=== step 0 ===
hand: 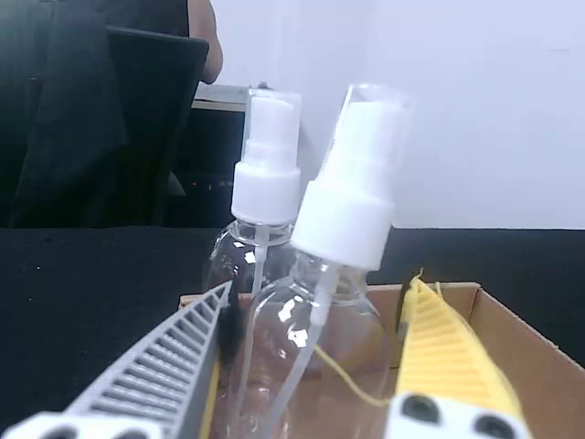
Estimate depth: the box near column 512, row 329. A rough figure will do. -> approximately 7 inches
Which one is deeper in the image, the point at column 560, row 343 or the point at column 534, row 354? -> the point at column 560, row 343
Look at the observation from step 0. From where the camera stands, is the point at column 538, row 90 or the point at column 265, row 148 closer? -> the point at column 265, row 148
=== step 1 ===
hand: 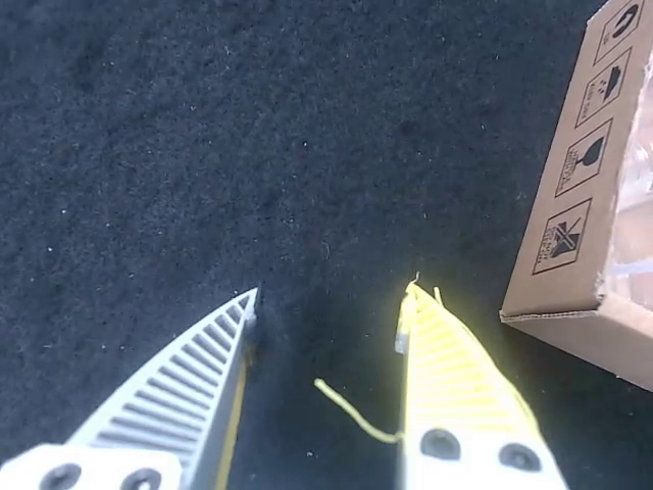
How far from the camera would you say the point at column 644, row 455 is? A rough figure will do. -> approximately 6 inches
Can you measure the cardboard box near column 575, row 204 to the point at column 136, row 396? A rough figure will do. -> approximately 6 inches
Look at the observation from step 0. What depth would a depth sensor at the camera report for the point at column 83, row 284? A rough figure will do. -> approximately 11 inches
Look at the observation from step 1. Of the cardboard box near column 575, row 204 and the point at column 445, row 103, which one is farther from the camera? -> the point at column 445, row 103
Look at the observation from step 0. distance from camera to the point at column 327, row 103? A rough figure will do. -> approximately 65 inches
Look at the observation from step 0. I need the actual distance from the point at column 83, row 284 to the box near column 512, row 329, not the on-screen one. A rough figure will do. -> approximately 10 inches
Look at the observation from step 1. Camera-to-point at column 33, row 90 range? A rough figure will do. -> approximately 7 inches
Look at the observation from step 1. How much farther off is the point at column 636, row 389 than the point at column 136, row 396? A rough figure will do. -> approximately 3 inches
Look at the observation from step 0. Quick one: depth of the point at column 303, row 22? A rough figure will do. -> approximately 63 inches
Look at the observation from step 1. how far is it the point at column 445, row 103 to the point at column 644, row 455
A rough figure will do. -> approximately 6 inches
